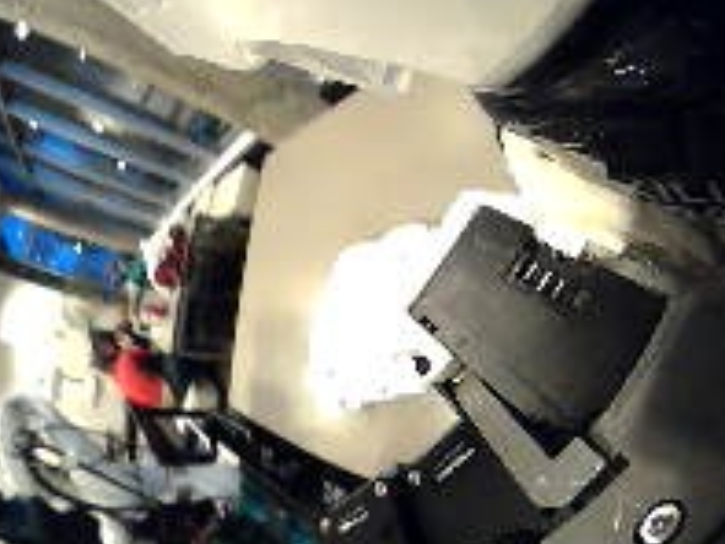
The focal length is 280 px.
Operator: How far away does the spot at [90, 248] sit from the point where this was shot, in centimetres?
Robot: Around 440.1cm.
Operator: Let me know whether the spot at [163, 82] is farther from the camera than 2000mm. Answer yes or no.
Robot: No.
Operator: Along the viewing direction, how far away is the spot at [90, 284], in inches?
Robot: Around 172.9in.
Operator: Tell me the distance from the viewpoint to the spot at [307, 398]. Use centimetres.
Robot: Around 59.9cm.
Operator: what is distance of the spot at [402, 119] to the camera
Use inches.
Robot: Around 22.4in.
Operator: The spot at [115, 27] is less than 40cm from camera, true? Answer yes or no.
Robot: No.
